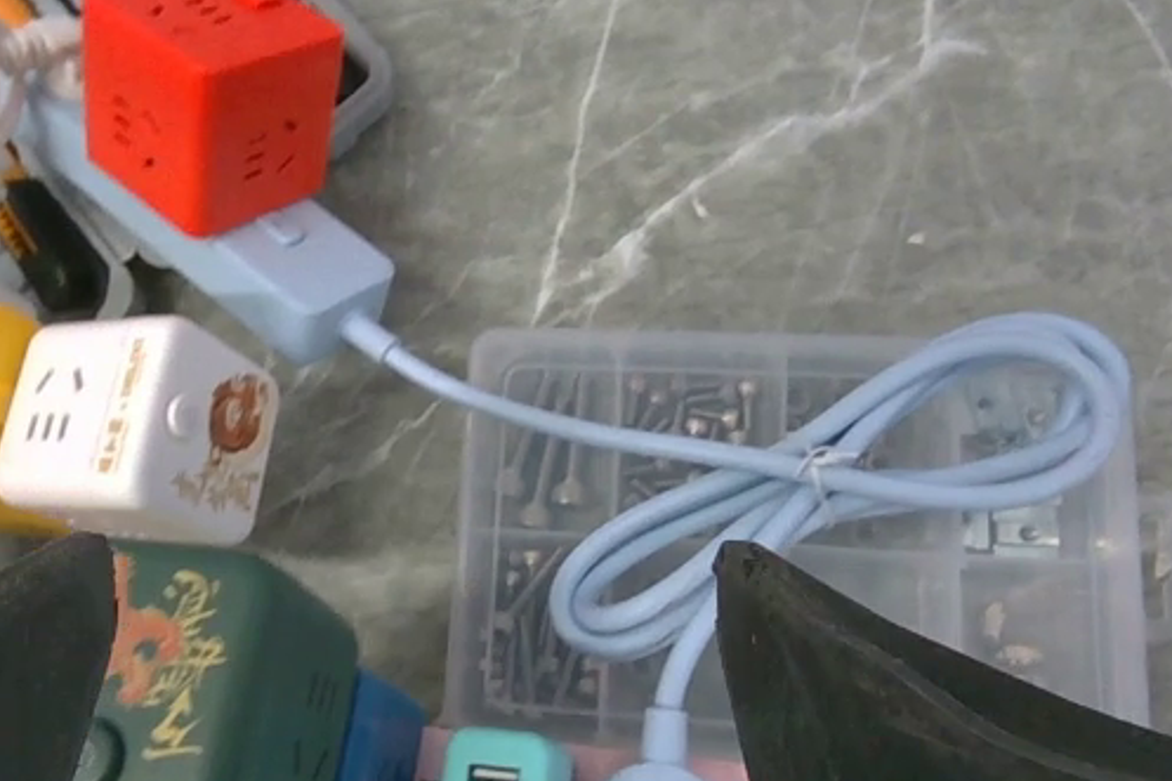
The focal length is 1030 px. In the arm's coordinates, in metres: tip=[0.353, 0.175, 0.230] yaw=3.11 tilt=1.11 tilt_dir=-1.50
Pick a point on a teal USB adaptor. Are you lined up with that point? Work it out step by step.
Teal USB adaptor: at (508, 770)
Going straight down, the gripper lands at: (554, 623)
Offset right in the image ≈ -0.001 m
Offset up in the image ≈ -0.039 m
Image right, in the arm's axes = (cos(yaw), sin(yaw)) = (cos(3.11), sin(3.11)) = (-1.000, 0.032)
Image up, in the arm's axes = (-sin(yaw), cos(yaw)) = (-0.032, -1.000)
Move = offset right × image right + offset up × image up = -0.001 × (-1.000, 0.032) + (-0.039) × (-0.032, -1.000) = (0.002, 0.039) m
New position = tip + move = (0.353, 0.175) + (0.002, 0.039) = (0.355, 0.214) m
Distance to move = √(0.002² + 0.039²) = 0.039 m
Lined up (within 0.02 m)? 0.039 ≥ 0.02, so no
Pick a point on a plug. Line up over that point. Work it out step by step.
Plug: at (140, 416)
Going straight down, the gripper lands at: (554, 623)
Offset right in the image ≈ -0.100 m
Offset up in the image ≈ 0.050 m
Image right, in the arm's axes = (cos(yaw), sin(yaw)) = (cos(3.11), sin(3.11)) = (-1.000, 0.032)
Image up, in the arm's axes = (-sin(yaw), cos(yaw)) = (-0.032, -1.000)
Move = offset right × image right + offset up × image up = -0.100 × (-1.000, 0.032) + 0.050 × (-0.032, -1.000) = (0.098, -0.053) m
New position = tip + move = (0.353, 0.175) + (0.098, -0.053) = (0.451, 0.122) m
Distance to move = √(0.098² + (-0.053)²) = 0.111 m
Lined up before the move (within 0.02 m)? 0.111 ≥ 0.02, so no
